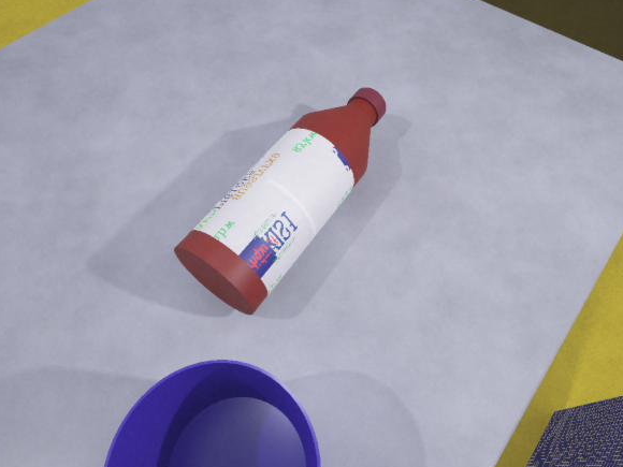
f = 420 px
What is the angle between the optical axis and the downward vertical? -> 30 deg
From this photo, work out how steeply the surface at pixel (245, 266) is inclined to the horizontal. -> 38 deg
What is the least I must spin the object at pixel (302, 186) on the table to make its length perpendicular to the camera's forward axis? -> 55 deg
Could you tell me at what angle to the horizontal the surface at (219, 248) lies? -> 5 deg
